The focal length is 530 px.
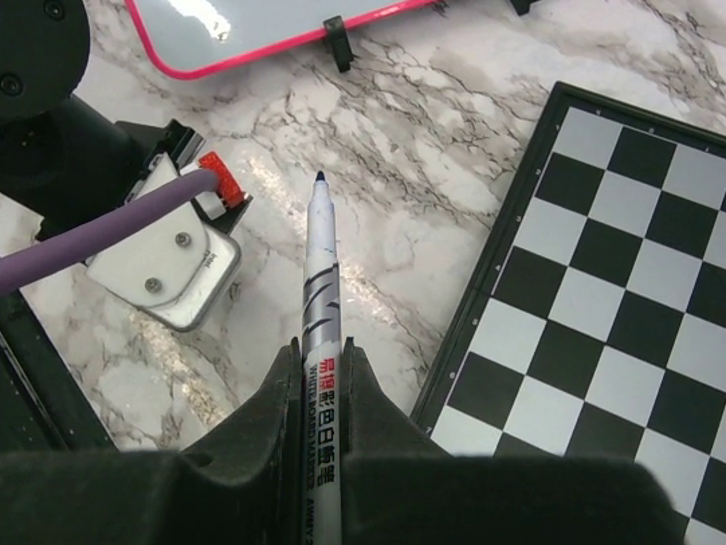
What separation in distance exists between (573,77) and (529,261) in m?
0.15

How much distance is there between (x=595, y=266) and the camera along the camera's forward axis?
0.33m

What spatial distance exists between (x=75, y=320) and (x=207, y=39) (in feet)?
0.71

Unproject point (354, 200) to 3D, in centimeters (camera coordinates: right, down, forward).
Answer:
(-0.6, -5.0, 37.2)

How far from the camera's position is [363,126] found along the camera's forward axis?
38.8cm

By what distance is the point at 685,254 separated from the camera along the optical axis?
0.32 m

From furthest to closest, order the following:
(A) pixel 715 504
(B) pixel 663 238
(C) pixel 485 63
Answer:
(C) pixel 485 63, (B) pixel 663 238, (A) pixel 715 504

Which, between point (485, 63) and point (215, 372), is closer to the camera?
point (215, 372)

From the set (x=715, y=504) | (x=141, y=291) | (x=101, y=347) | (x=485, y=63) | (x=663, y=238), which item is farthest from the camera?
(x=485, y=63)

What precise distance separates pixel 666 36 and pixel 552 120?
0.12 meters

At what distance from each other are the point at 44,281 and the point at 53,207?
16.9 centimetres

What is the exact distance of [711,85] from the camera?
377 mm

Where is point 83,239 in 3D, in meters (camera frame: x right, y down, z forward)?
(-0.069, -0.008, 0.128)

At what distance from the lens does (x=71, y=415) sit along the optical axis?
0.35m

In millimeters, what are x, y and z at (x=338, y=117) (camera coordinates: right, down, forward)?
(-18, -114, 392)

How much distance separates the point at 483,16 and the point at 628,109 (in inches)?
5.22

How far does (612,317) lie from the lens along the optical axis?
0.32 m

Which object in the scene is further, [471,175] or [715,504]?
[471,175]

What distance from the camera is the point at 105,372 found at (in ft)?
1.15

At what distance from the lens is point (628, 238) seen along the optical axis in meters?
0.33

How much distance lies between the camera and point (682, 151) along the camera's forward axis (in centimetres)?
34.2

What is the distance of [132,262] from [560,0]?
378mm

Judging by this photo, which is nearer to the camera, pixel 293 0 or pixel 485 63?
pixel 293 0
